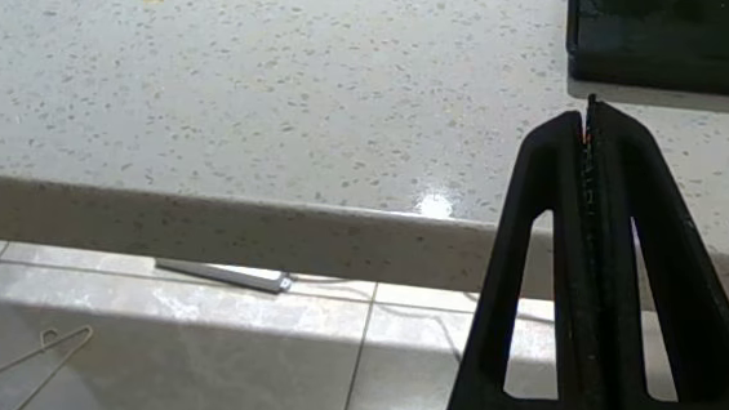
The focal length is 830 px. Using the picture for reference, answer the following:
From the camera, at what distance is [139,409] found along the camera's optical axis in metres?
1.26

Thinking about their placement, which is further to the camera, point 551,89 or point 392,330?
point 392,330

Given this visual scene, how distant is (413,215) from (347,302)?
3.431 ft

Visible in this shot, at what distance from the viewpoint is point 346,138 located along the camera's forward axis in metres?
0.34

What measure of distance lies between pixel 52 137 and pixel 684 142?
0.25 metres

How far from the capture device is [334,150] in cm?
33.5

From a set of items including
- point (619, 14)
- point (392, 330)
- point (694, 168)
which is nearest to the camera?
point (694, 168)

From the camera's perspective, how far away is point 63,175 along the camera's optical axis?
334 millimetres

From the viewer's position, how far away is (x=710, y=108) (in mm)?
336

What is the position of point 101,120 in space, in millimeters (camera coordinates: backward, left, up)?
(-356, 103, 35)

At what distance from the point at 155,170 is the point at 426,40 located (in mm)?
133

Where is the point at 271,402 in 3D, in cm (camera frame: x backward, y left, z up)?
(-124.3, 12.5, -28.3)

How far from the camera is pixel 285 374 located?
49.97 inches

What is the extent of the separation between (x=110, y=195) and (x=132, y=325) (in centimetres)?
107.4

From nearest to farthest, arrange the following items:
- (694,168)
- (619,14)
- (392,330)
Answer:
(694,168) < (619,14) < (392,330)

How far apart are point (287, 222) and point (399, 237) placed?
0.04 m

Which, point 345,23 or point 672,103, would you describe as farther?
point 345,23

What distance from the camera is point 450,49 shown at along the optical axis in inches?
14.85

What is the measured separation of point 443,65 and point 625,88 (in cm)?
8.2

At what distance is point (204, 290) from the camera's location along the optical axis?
1.38 metres

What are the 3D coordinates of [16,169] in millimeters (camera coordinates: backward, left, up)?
(-337, 127, 14)

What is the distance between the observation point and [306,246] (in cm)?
31.7

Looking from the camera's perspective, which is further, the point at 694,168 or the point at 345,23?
the point at 345,23
